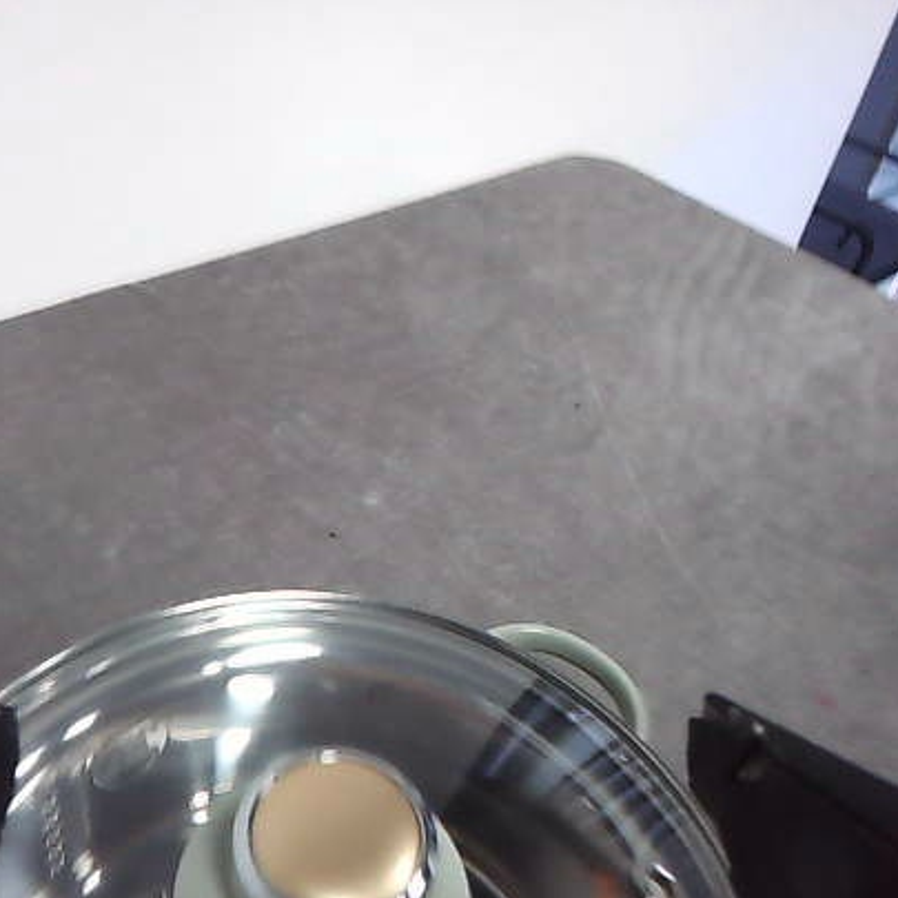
Input: Tell me how much farther the gripper must advance to line up with the knob. Answer in centimetres. Number only.
Output: 6.1
Input: how do i move the hand so it points straight at the knob, left/right and up/down
Answer in centimetres.
Output: left: 0.6, down: 7.9
